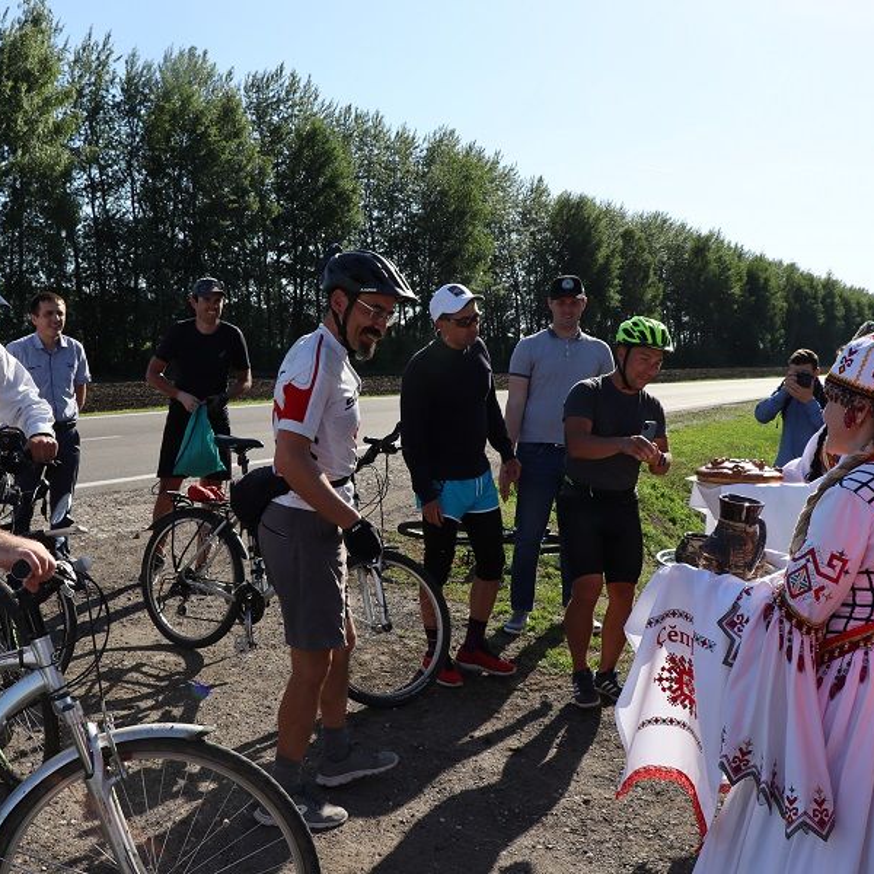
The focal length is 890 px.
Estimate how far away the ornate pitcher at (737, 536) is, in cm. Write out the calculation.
Edge pixels: (733, 494), (733, 575)
Real size ≈ 26.6 cm
Size in the image = 575 - 494 = 81 px
Distance = focal length * real size / size in the image = 890 * 26.6 / 81 = 292.3 cm
